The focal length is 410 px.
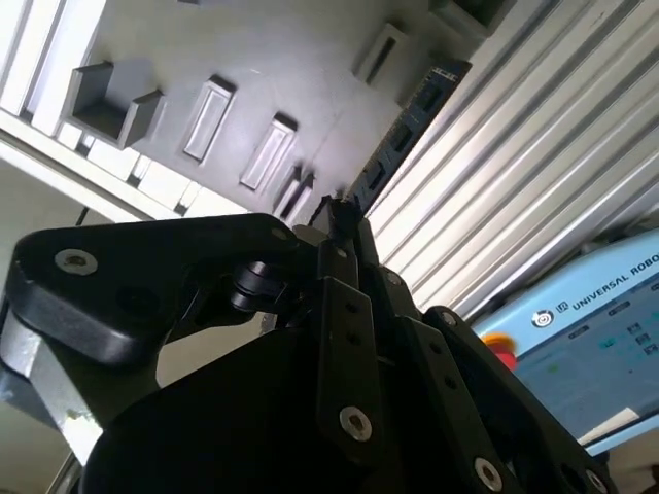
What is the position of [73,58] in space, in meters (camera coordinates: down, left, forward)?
(-0.123, 0.167, 0.264)

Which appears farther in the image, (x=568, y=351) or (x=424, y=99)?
(x=568, y=351)

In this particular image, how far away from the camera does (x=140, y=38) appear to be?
9.98 inches

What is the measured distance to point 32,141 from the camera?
291mm

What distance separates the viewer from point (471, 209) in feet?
1.05

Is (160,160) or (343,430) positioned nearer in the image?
(343,430)

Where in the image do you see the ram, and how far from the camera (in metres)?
(407, 124), 0.144 metres

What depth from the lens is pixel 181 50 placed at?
25.6 cm

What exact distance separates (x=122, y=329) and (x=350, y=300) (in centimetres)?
4.8

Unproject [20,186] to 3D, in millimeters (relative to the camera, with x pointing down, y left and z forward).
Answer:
(-45, 236, 308)

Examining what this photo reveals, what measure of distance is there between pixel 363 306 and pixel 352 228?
5.3 centimetres

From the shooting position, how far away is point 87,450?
6.1cm

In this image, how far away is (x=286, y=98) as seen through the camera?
270 millimetres

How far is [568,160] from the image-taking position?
0.30 meters

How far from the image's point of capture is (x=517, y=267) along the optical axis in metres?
0.35

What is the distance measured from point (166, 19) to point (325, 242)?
0.21 m

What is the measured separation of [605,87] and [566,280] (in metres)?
0.14
